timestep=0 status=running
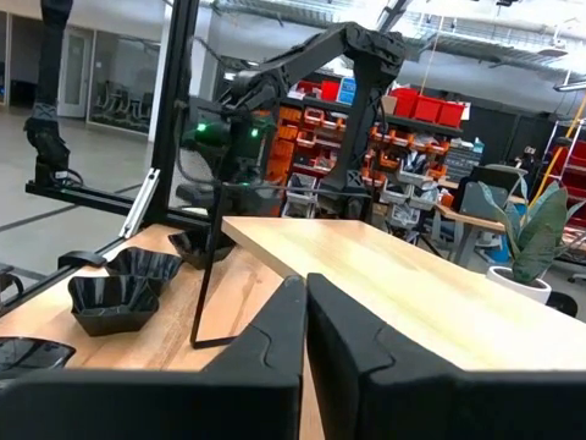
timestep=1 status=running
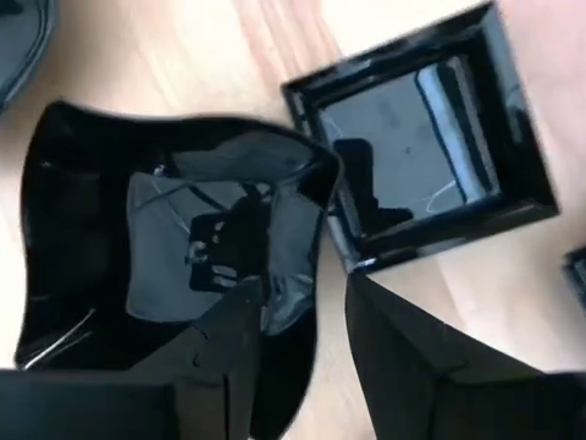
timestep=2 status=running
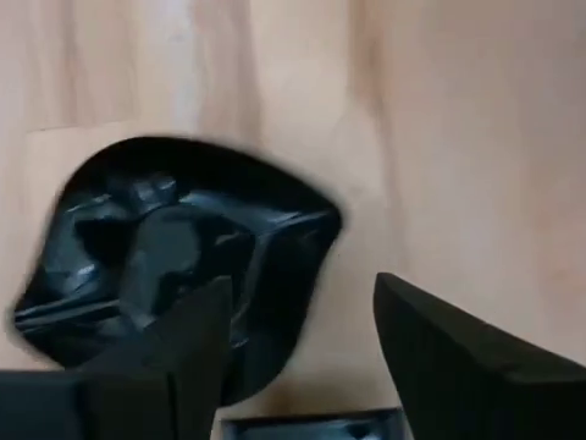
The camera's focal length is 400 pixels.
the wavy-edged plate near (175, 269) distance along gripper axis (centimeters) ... 2.1
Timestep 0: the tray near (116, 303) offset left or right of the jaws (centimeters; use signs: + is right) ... -17.6
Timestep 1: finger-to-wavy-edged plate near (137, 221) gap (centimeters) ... 5.6
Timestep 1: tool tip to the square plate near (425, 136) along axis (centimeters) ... 2.9
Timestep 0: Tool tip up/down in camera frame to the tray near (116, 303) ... down
